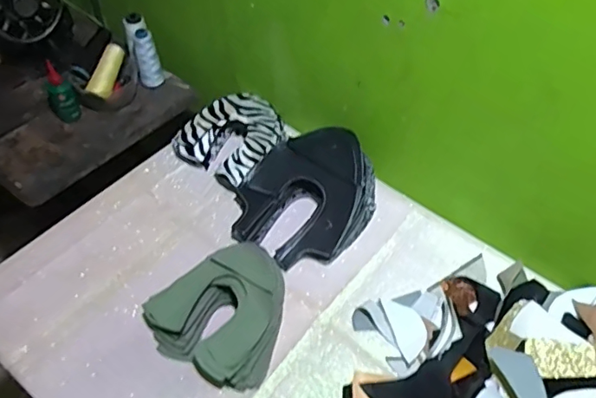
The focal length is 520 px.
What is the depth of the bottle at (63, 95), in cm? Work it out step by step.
Endpoints: (48, 60), (70, 123)
Physical span: about 12.1 cm
Apparent span = sqrt((70 - 48)^2 + (123 - 60)^2) = 67 px
Depth = focal length * physical span / apparent span = 520 * 12.1 / 67 = 93.9 cm
